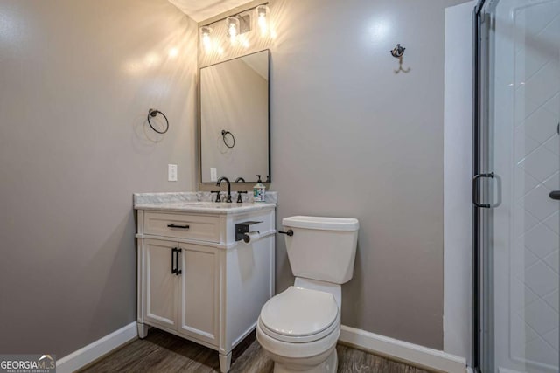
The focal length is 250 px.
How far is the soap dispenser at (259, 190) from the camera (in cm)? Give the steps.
Endpoints: (259, 174), (258, 202)
Physical size ≈ 19.1 cm
Apparent size = sqrt((259 - 258)^2 + (202 - 174)^2) = 28 px
Depth = focal length * physical size / apparent size = 250 * 19.1 / 28 = 170.5 cm
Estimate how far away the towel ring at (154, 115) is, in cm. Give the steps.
Endpoints: (158, 109), (158, 133)
Physical size ≈ 16.5 cm
Apparent size = 133 - 109 = 24 px
Depth = focal length * physical size / apparent size = 250 * 16.5 / 24 = 171.9 cm
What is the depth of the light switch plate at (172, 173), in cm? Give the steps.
Endpoints: (172, 164), (172, 181)
Physical size ≈ 13.1 cm
Apparent size = 181 - 164 = 17 px
Depth = focal length * physical size / apparent size = 250 * 13.1 / 17 = 192.6 cm
